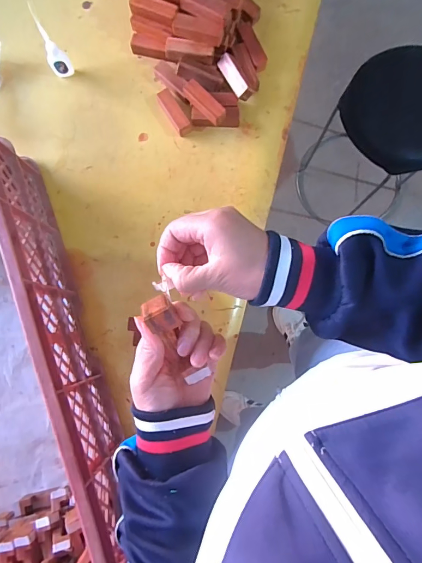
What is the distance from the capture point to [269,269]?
0.893ft

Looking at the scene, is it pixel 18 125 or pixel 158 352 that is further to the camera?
pixel 18 125

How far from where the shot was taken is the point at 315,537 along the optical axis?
198mm

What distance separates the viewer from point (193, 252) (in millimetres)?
320

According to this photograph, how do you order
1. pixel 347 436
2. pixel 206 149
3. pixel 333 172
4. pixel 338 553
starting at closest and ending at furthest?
pixel 338 553 → pixel 347 436 → pixel 206 149 → pixel 333 172

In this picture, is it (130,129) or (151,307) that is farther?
(130,129)

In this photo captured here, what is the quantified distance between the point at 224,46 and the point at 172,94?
4.24 inches

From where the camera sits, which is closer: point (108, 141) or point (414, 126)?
point (108, 141)

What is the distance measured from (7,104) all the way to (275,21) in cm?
48.0

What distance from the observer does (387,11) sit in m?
1.325

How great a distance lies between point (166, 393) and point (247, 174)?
16.68 inches

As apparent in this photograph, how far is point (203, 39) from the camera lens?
0.581m

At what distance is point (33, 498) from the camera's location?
0.531 metres

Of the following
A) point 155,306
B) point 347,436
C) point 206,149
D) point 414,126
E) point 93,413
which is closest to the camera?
point 347,436

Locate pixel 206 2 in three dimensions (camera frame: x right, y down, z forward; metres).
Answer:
(-0.009, -0.407, 0.550)

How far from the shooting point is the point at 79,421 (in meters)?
0.457

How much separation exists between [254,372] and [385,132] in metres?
0.802

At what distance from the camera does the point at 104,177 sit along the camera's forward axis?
0.618 metres

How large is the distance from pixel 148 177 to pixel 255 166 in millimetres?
178

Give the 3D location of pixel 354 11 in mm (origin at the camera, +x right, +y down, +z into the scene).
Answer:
(493, -939, 1341)

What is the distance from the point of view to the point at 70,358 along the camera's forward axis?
495mm

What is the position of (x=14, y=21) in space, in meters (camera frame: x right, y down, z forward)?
(-0.348, -0.460, 0.646)

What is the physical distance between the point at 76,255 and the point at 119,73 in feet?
1.066
